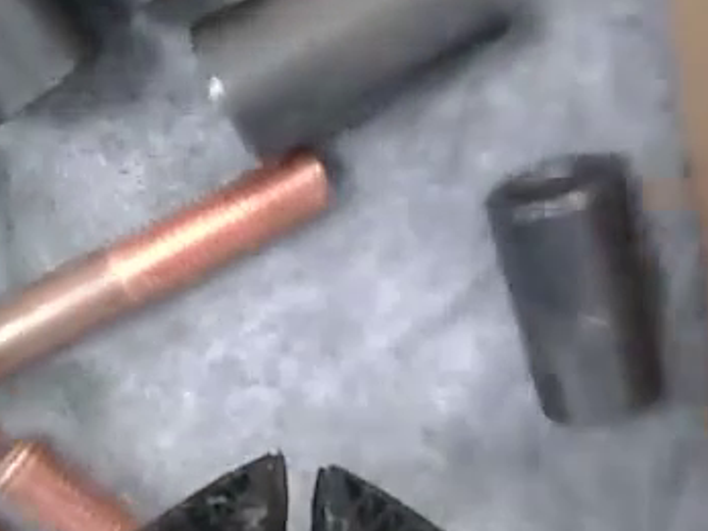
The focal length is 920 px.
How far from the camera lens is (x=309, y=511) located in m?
0.141

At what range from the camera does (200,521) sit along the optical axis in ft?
0.371

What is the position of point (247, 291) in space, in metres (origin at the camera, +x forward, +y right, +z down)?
(0.130, -0.015, 0.004)

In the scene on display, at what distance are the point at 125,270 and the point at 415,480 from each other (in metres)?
0.056

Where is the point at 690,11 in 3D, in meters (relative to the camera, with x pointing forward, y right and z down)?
(0.120, 0.043, -0.032)

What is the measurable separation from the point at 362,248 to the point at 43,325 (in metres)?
0.044

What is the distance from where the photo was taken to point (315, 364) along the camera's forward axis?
134mm

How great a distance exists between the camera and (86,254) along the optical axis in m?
0.121

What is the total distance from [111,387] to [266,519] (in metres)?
0.032

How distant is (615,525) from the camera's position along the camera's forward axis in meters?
0.147

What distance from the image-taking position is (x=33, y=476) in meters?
0.127

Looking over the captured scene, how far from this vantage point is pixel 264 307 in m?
0.131

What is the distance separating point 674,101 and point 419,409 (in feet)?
0.186

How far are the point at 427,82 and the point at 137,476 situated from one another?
0.233 ft

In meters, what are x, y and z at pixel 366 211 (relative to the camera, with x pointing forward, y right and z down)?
(0.128, 0.002, -0.007)

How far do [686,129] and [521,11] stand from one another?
0.095 ft

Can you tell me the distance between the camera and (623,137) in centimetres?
12.9

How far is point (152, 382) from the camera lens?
132mm
